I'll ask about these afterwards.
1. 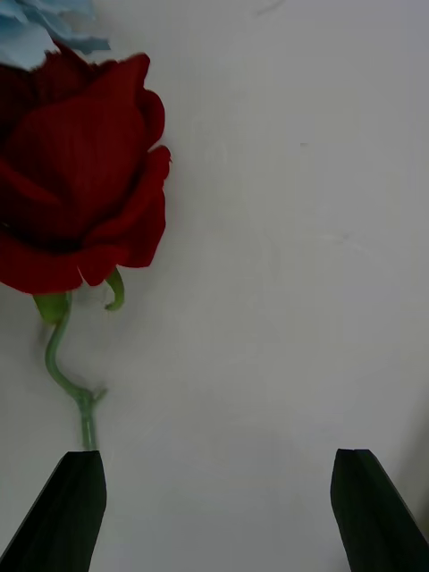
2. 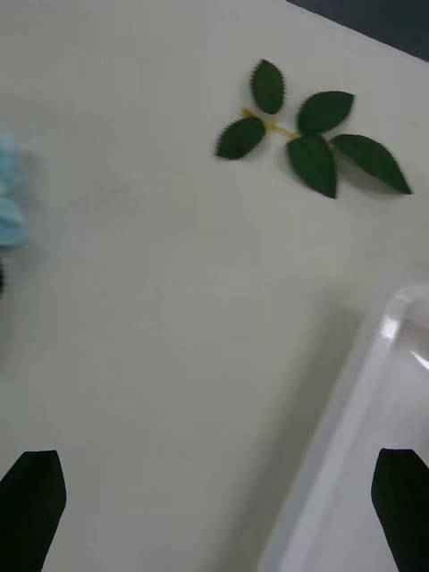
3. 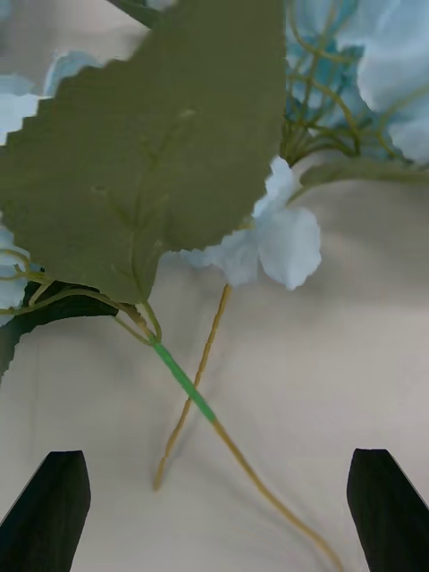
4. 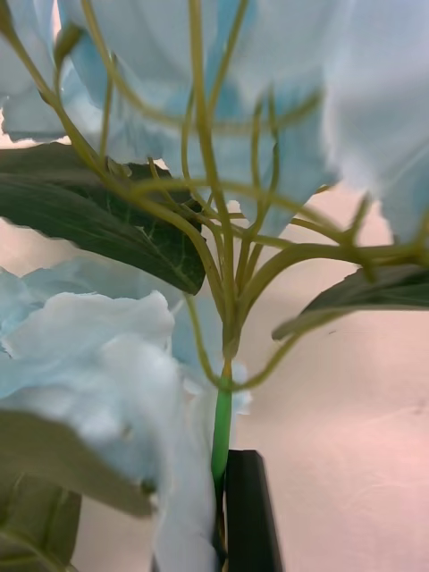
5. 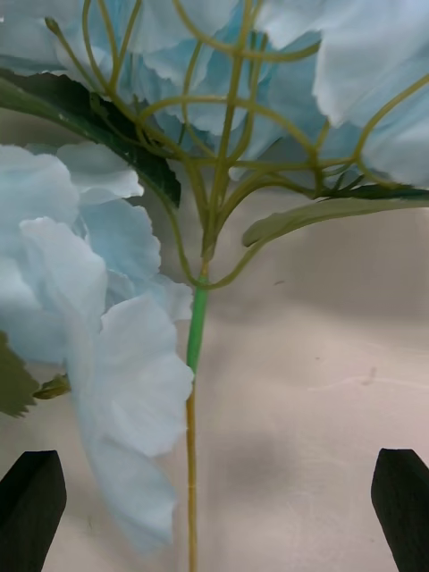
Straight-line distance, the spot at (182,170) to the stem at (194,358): 0.07 m.
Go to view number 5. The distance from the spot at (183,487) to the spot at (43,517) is 0.06 m.
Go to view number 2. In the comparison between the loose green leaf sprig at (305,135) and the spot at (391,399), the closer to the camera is the spot at (391,399).
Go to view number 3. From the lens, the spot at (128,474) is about 0.21 m away.
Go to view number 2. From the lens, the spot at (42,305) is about 0.25 m away.
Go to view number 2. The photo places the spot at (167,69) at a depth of 0.29 m.
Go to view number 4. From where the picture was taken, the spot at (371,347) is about 0.16 m away.
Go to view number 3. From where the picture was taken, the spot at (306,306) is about 0.19 m away.
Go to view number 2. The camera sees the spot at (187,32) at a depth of 0.30 m.
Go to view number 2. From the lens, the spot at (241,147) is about 0.28 m away.
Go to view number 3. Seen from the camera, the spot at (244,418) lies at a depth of 0.20 m.
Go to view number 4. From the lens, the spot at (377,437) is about 0.15 m away.
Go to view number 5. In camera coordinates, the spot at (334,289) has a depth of 0.13 m.
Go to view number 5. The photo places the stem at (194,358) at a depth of 0.13 m.
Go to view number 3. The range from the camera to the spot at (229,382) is 0.20 m.
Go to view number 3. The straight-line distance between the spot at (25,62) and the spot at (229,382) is 0.22 m.
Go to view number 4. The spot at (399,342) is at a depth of 0.16 m.
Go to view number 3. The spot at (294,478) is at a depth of 0.19 m.
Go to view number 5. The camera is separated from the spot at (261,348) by 0.13 m.
